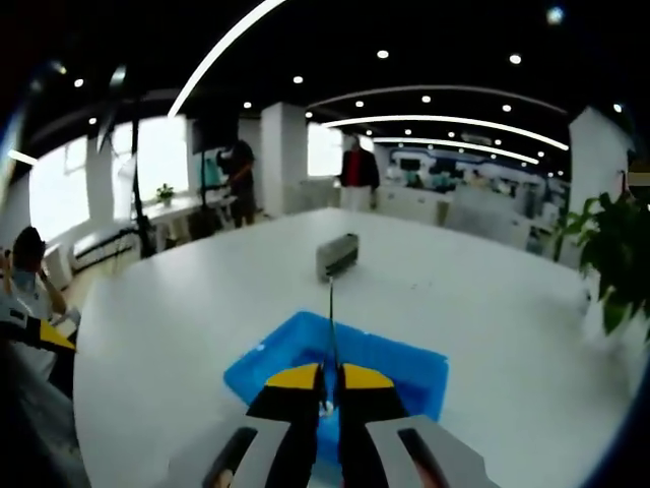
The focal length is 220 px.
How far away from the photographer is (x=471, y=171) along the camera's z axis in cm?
400.7

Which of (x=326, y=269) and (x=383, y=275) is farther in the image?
(x=383, y=275)

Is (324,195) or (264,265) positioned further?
(324,195)

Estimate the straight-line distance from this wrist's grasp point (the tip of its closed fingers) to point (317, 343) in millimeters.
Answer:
116

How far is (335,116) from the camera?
174.43 inches

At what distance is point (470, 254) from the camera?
1.806 ft

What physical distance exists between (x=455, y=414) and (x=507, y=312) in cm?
25.3

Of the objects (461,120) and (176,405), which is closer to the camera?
(176,405)

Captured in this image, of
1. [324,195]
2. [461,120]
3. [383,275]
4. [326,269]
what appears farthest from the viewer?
[461,120]

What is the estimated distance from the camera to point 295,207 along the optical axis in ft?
13.62

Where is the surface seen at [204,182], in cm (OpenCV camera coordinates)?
(-104.8, -65.3, 152.5)

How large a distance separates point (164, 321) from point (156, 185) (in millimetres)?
4302

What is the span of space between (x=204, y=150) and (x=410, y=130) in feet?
17.08

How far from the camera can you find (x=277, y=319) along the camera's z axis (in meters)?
0.30

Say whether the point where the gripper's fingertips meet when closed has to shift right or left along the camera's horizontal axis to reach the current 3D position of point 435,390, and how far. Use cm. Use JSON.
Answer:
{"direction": "right", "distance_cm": 8.7}

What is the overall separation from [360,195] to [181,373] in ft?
8.74

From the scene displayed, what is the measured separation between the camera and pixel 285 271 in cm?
45.3

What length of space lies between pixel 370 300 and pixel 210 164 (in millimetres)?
1772

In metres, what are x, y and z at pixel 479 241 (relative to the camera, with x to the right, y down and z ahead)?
(0.584, -0.070, 0.679)

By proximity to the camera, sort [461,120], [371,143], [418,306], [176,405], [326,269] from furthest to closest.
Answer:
[371,143]
[461,120]
[326,269]
[418,306]
[176,405]

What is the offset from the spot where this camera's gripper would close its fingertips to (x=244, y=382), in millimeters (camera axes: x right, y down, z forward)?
(-80, 49, 35)

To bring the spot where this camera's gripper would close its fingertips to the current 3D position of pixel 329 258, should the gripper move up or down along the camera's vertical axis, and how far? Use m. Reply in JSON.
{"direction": "up", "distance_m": 0.063}

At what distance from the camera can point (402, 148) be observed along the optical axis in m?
5.03

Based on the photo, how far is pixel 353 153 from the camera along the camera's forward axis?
236.4 cm

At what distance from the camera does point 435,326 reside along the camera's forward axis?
28.2 centimetres

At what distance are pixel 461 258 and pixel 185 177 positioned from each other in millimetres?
4626

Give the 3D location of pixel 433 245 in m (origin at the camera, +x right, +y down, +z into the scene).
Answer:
(0.327, -0.044, 0.615)
